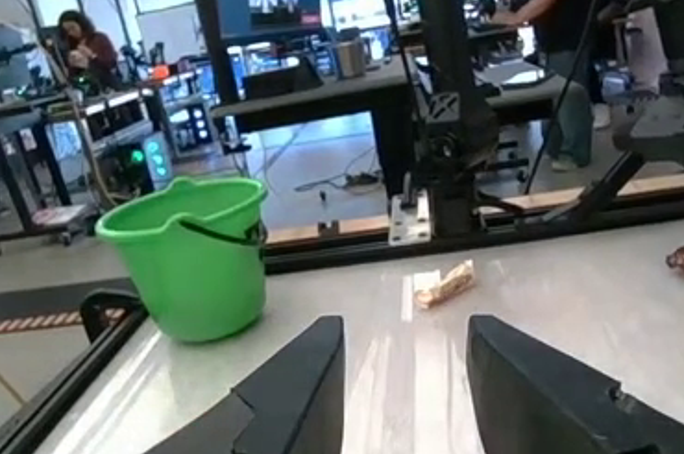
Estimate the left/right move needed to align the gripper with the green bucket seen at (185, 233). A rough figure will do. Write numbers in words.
Left one hundred sixty-one millimetres.
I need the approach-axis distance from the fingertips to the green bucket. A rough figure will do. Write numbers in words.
Four hundred two millimetres.
